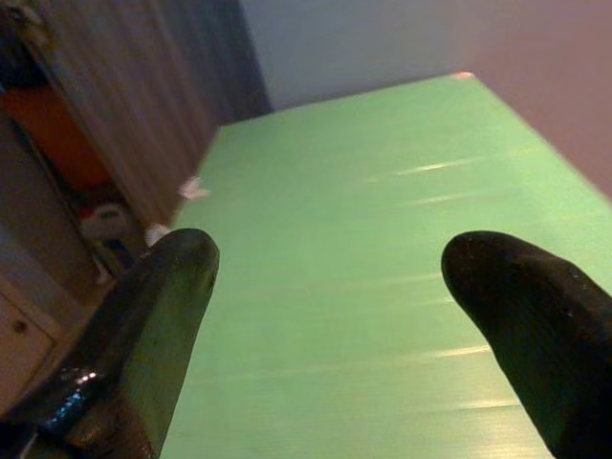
Which lies at a shorter distance from the camera: the spot at (126, 132) or the spot at (150, 340)? Reply in plain English.

The nearer one is the spot at (150, 340).

Work out how much farther the spot at (393, 119) lies from the camera than the spot at (434, 197) does. [cm] Reply in plain English.

17.3 cm behind.

Could you figure out which of the spot at (402, 437) and the spot at (182, 256) is farther away? Reply in plain English.

The spot at (402, 437) is the farther one.

Distance of the spot at (476, 315) from the lens, in cm? Reply in plain English.

That's 9.2 cm.

